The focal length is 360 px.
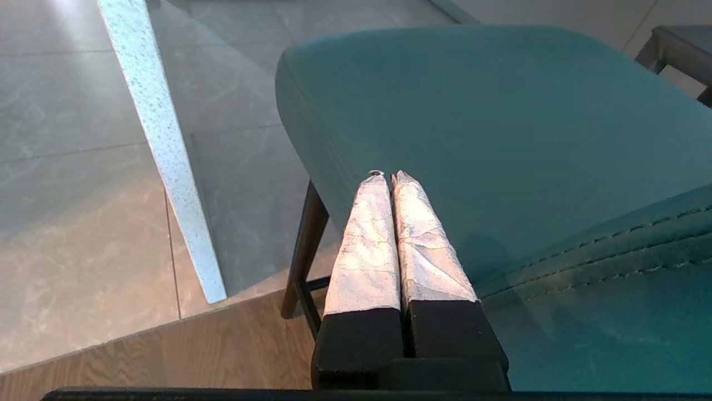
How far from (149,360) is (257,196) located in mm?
474

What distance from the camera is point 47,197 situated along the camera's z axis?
918 mm

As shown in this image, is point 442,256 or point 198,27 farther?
point 198,27

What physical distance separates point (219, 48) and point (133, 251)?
3.357 feet

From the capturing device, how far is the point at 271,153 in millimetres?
1143

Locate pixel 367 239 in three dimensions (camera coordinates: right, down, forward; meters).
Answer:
(0.003, 0.009, 0.098)

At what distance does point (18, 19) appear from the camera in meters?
1.435

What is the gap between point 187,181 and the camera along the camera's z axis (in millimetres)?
533

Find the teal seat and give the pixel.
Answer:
(500, 111)

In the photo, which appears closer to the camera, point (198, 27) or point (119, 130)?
point (119, 130)

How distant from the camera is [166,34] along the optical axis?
5.009 ft

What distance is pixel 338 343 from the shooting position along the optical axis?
0.070 m

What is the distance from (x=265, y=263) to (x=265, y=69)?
92.2cm

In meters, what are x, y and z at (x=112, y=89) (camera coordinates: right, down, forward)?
(-0.843, -0.398, 1.241)

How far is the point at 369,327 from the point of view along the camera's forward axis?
7.4 centimetres

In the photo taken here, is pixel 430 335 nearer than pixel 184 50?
Yes

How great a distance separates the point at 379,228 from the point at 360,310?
2.9 cm

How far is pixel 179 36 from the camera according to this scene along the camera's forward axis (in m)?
1.537
